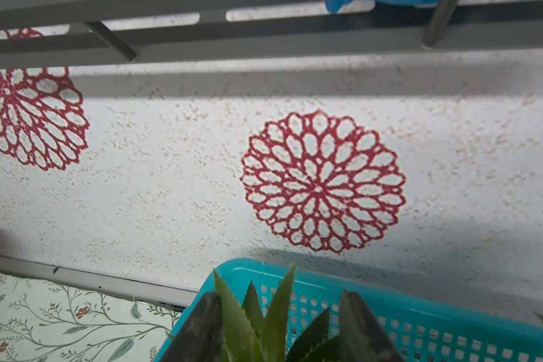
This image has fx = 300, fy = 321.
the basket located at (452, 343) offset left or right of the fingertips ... Right 14.5 cm
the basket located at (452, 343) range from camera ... 25.6 cm
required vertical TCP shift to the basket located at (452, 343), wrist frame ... Down 17.2 cm
